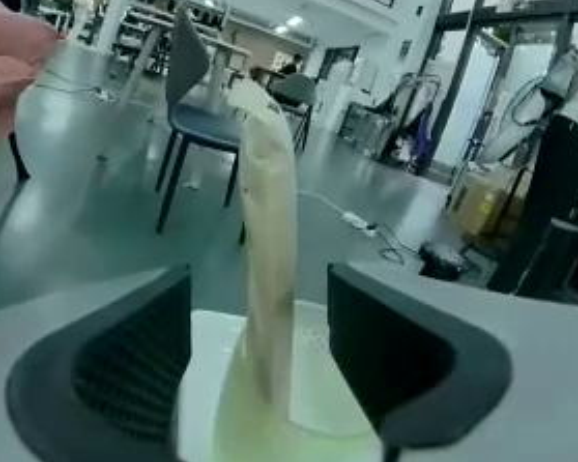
The spot at (108, 247) — depth in feet? A rough figure will do. Answer: 3 feet
Tell which is farther away: the spot at (423, 32) or the spot at (438, 206). Answer: the spot at (423, 32)
Range to the spot at (119, 160) in feet? A rough figure will do. Answer: 5 feet
At what distance from the camera does the spot at (201, 187) appear in feet? A rough figure will do. Answer: 5 feet
Which sits further from the lens, the spot at (494, 52) or the spot at (15, 226)? Answer: the spot at (494, 52)
Measure the spot at (494, 52) to the spot at (15, 226), straight line. Use feet. A rough figure will do. Answer: 18 feet
